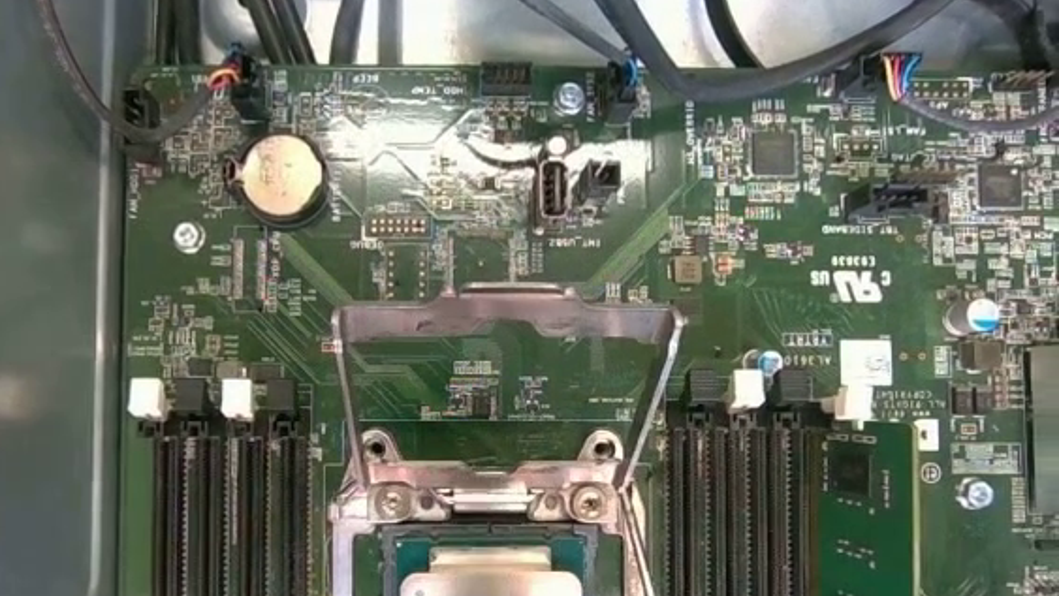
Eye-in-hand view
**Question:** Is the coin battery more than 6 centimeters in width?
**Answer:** no

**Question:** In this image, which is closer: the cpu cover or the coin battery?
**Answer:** Of the cpu cover and the coin battery, the lower depth value goes to the cpu cover.

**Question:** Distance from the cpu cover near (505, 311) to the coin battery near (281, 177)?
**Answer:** Straight-line distance, the coin battery to the cpu cover: 8.1 centimeters.

